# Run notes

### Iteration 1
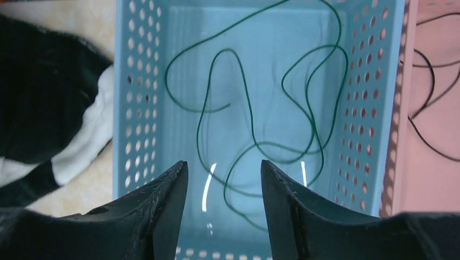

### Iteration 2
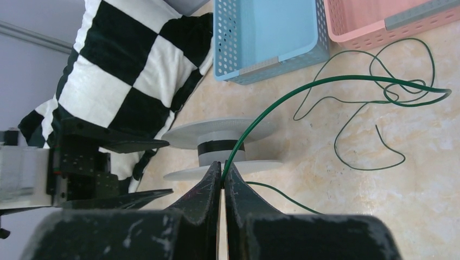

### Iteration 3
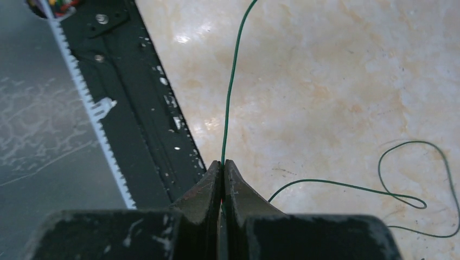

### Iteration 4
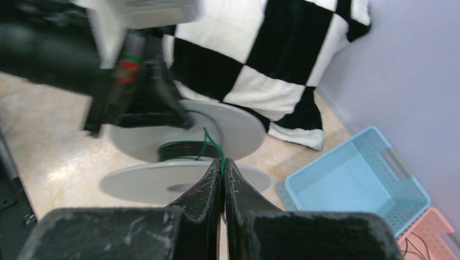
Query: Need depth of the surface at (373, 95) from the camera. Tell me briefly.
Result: The surface at (373, 95) is at a depth of 582 mm.
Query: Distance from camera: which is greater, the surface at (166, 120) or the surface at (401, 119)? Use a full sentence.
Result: As for the surface at (166, 120) and the surface at (401, 119), the farther away is the surface at (401, 119).
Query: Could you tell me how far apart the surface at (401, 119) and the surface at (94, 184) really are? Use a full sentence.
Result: The distance of the surface at (401, 119) from the surface at (94, 184) is about 694 mm.
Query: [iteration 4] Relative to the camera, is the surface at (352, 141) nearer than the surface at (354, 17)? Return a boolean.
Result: False
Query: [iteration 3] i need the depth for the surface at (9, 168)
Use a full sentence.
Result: Along the camera's viewing axis, the surface at (9, 168) is 360 mm out.
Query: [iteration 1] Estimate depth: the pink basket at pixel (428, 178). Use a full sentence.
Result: The range from the camera to the pink basket at pixel (428, 178) is 244 mm.
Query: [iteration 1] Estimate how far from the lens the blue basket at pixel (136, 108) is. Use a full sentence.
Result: The blue basket at pixel (136, 108) has a depth from the camera of 208 mm.
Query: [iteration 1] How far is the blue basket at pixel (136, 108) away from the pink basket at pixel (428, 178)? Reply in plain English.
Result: Straight-line distance, the blue basket at pixel (136, 108) to the pink basket at pixel (428, 178): 304 mm.
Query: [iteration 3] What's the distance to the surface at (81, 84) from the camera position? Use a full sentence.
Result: The surface at (81, 84) has a depth from the camera of 338 mm.
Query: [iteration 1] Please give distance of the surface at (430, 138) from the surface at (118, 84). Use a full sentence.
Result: The distance of the surface at (430, 138) from the surface at (118, 84) is about 303 mm.
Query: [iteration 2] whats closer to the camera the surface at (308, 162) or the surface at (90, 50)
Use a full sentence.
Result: Between the surface at (308, 162) and the surface at (90, 50), the one that comes first in depth is the surface at (308, 162).
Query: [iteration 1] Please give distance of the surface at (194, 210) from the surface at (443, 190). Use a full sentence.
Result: The real-world distance between the surface at (194, 210) and the surface at (443, 190) is approximately 270 mm.
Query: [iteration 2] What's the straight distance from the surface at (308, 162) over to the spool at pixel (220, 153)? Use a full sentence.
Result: The straight-line distance between the surface at (308, 162) and the spool at pixel (220, 153) is 157 mm.
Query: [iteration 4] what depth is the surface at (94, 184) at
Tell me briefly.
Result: The camera depth at the surface at (94, 184) is 461 mm.
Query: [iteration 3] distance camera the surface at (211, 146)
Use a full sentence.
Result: From the lens, the surface at (211, 146) is about 322 mm away.
